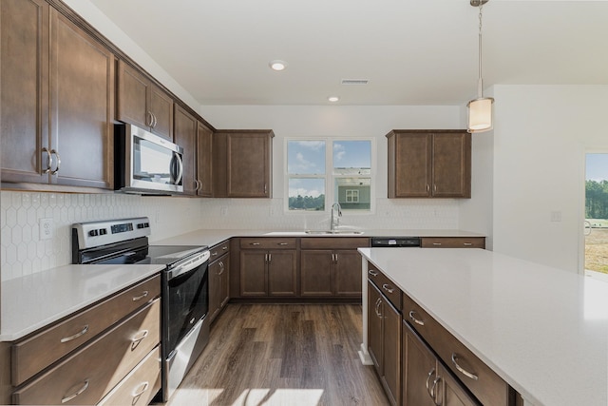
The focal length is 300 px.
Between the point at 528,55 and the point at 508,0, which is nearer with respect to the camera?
the point at 508,0

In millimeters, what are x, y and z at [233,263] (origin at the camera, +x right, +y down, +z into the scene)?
(-867, 745, 3697)

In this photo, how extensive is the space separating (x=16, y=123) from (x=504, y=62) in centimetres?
369

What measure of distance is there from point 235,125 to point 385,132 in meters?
2.15

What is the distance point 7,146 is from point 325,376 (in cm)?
224

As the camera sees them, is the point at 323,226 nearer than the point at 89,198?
No

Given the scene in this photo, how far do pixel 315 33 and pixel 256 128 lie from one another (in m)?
2.06

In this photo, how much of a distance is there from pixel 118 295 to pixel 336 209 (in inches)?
125

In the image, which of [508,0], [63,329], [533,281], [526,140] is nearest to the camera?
[63,329]

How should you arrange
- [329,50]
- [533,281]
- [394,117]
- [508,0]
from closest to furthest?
[533,281], [508,0], [329,50], [394,117]

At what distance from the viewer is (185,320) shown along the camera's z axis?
2184 mm

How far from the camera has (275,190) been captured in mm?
4348

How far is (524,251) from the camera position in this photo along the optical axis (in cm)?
356

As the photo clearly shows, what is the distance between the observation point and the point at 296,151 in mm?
4406

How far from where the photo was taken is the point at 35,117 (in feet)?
4.29

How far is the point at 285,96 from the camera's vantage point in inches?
153

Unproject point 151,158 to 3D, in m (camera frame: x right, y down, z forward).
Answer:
(-1.09, -0.32, 2.16)

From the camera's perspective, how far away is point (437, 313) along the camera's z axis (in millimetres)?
1081

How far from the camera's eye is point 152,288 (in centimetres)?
178

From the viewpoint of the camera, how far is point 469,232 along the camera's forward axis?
12.9 ft

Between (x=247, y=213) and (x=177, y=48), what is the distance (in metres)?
2.24

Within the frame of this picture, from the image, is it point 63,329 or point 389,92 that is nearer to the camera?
point 63,329

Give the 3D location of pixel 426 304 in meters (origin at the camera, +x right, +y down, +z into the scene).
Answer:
(0.47, 0.40, 1.17)
